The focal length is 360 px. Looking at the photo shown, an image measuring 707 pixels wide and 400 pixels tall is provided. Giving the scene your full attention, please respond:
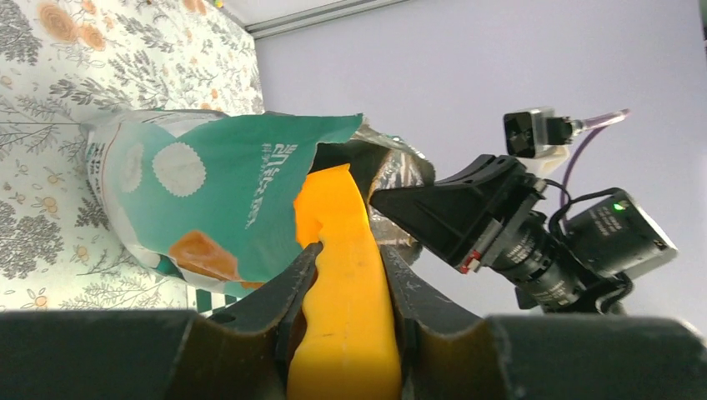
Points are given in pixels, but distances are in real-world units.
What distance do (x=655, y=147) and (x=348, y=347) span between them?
3.084 ft

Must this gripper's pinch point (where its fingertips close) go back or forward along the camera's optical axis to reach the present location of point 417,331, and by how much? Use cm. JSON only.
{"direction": "back", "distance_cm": 9.2}

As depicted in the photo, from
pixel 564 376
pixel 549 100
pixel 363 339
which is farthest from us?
pixel 549 100

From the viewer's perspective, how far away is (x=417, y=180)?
292 millimetres

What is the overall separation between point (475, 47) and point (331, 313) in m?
0.865

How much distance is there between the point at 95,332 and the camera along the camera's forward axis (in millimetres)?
33

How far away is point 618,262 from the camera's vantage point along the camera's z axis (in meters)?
0.288

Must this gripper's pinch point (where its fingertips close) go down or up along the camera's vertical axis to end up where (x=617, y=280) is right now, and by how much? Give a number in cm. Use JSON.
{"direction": "down", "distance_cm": 4.7}

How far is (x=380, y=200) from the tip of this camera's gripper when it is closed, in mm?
137

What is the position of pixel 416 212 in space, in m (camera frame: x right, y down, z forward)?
(0.049, 0.007, 0.290)

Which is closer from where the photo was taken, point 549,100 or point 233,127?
point 233,127

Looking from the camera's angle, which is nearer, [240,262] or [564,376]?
[564,376]

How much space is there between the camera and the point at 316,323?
0.078m

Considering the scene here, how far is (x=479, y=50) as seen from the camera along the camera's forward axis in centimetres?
80.7

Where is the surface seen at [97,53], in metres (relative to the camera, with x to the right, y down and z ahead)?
(-0.316, -0.184, 0.435)

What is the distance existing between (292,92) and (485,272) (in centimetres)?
63.5

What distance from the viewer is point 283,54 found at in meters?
0.899

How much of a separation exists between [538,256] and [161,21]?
2.035 ft

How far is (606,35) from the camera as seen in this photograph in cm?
75.2

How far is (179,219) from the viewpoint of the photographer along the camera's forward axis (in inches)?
11.42

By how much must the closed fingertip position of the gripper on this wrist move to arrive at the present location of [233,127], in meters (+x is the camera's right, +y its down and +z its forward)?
(-0.088, -0.075, 0.114)

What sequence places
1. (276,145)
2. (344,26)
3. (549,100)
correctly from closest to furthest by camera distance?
(276,145)
(549,100)
(344,26)

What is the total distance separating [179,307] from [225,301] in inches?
4.43

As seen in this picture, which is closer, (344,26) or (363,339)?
(363,339)

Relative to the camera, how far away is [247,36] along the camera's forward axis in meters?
0.851

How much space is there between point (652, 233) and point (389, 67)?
27.16 inches

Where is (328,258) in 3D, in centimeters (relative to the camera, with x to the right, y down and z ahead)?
(-0.9, 1.8, 11.7)
